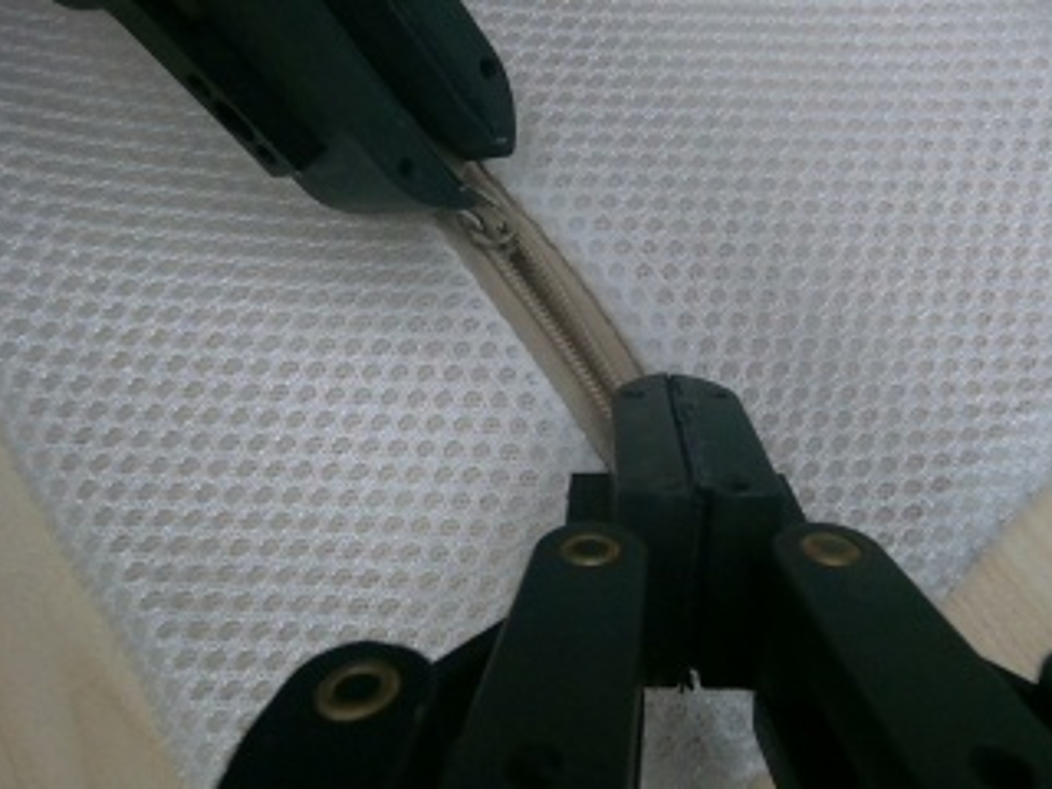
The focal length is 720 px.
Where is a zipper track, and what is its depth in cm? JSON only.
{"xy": [517, 264], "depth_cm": 12.2}
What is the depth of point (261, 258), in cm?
12.2
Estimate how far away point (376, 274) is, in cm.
12.1
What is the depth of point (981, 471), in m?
0.114
